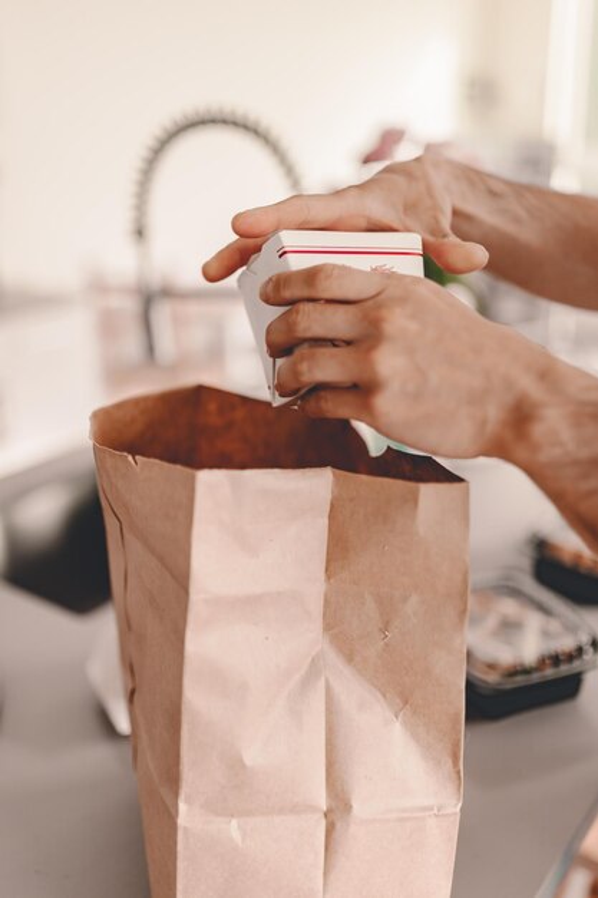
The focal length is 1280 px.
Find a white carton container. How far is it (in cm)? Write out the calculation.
Location: (319, 254)
Opposite edges: (245, 307), (418, 234)
Apparent size = sqrt((418 - 245)**2 + (307 - 234)**2) = 188 px
Actual size ~ 13.1 cm
Distance = focal length * actual size / apparent size = 1280 * 13.1 / 188 = 89.2 cm
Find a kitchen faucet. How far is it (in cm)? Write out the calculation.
Location: (148, 181)
Opposite edges: (145, 347), (234, 112)
Apparent size = sqrt((234 - 145)**2 + (347 - 112)**2) = 251 px
Actual size ~ 29.1 cm
Distance = focal length * actual size / apparent size = 1280 * 29.1 / 251 = 148.4 cm
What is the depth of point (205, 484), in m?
0.80
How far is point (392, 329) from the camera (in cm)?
84.8
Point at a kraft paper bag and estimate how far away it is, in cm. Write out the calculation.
Location: (286, 649)
Opposite edges: (230, 395), (342, 894)
Apparent size = sqrt((342 - 230)**2 + (894 - 395)**2) = 511 px
Actual size ~ 33.8 cm
Distance = focal length * actual size / apparent size = 1280 * 33.8 / 511 = 84.7 cm
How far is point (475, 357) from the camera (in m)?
0.86
